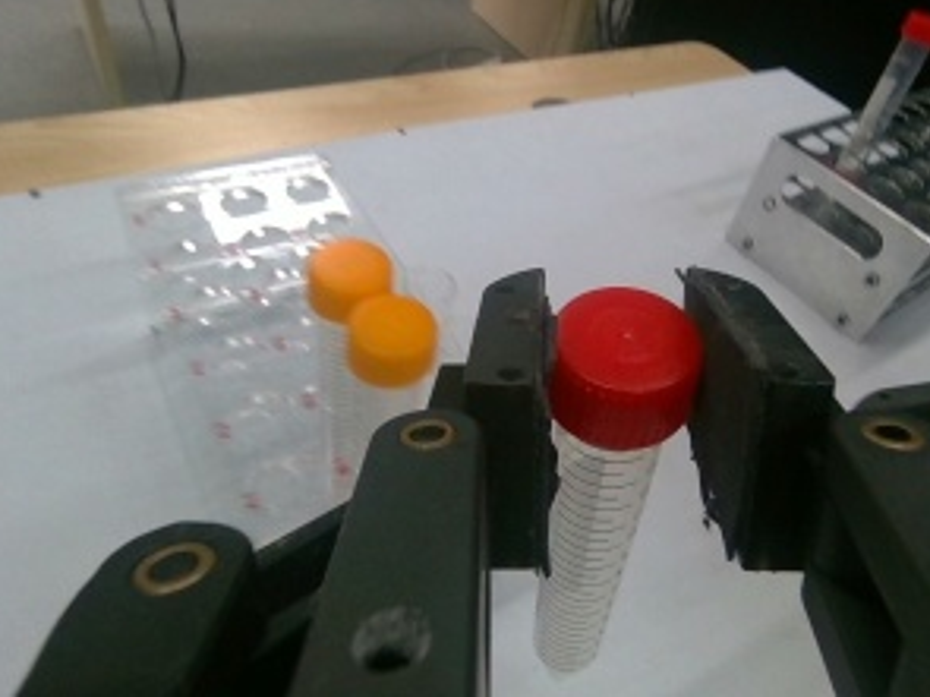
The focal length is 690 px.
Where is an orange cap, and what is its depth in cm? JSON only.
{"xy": [348, 263], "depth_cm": 16.8}
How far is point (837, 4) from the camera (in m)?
1.169
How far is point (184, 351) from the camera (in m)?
0.202
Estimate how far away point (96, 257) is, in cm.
31.4
